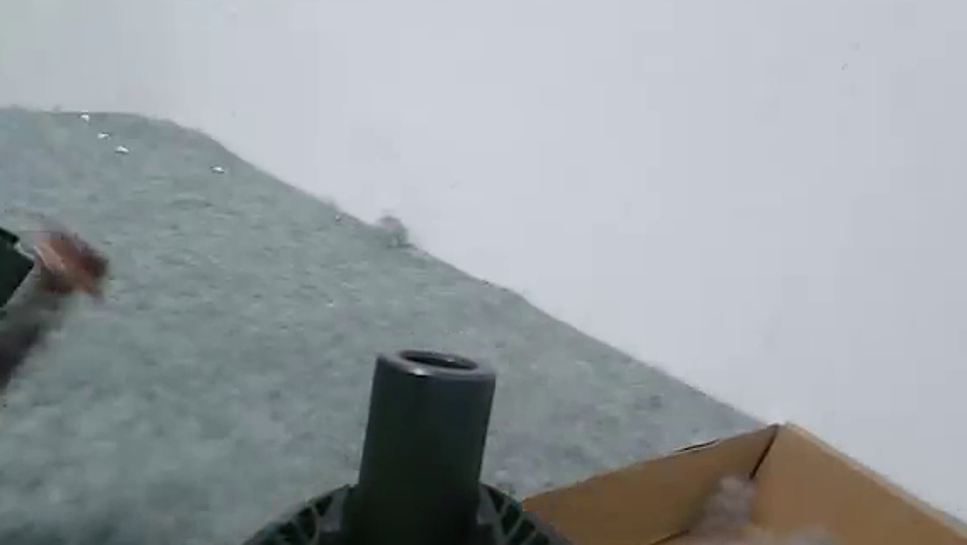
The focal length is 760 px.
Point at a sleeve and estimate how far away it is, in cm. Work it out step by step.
Location: (426, 449)
Edges: (359, 467), (479, 484)
Size in the image = √((479 - 359)² + (484 - 467)²) = 121 px
True size ≈ 1.9 cm
Distance from the camera = focal length · true size / size in the image = 760 · 1.9 / 121 = 11.9 cm
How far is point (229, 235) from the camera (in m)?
0.457
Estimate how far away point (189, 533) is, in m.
0.214
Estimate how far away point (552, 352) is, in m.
0.438
